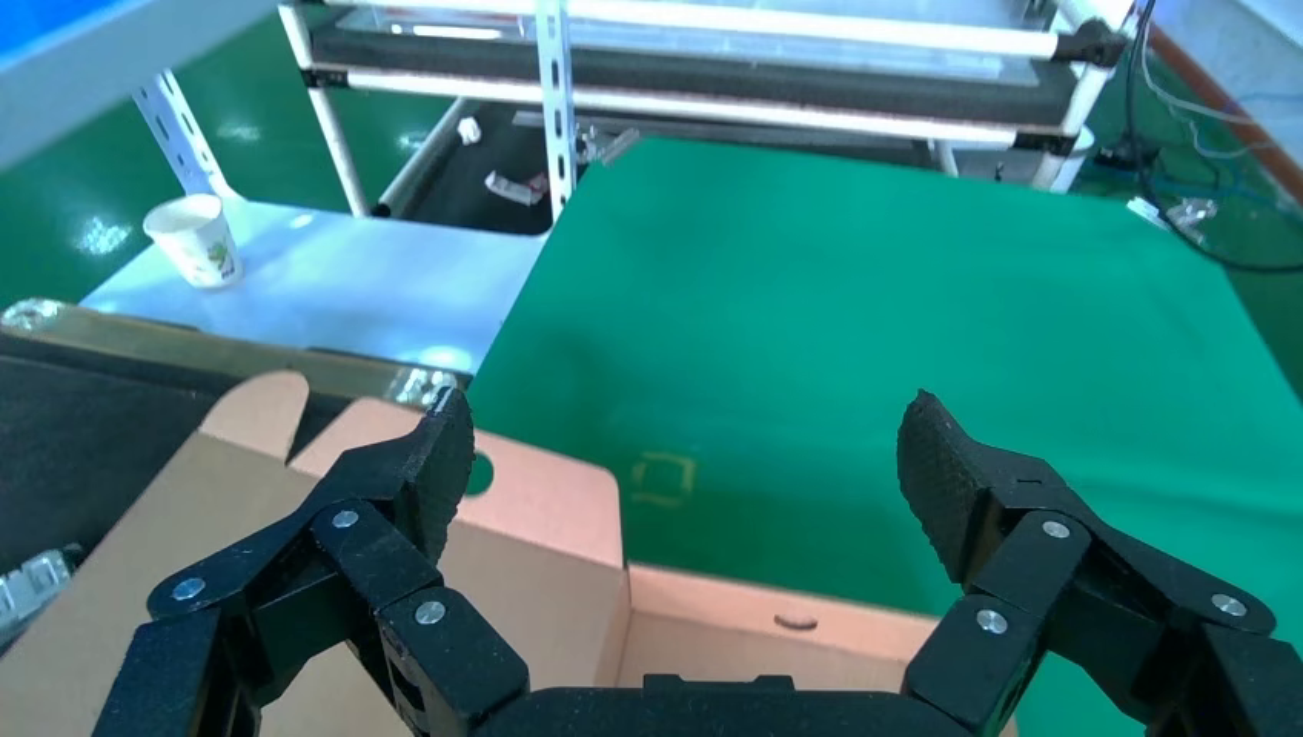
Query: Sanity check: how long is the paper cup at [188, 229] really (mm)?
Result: 96
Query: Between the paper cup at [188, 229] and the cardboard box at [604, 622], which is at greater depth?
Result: paper cup
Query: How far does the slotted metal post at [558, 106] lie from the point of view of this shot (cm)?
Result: 62.4
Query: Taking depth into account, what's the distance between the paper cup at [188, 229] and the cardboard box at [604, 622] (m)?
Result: 0.652
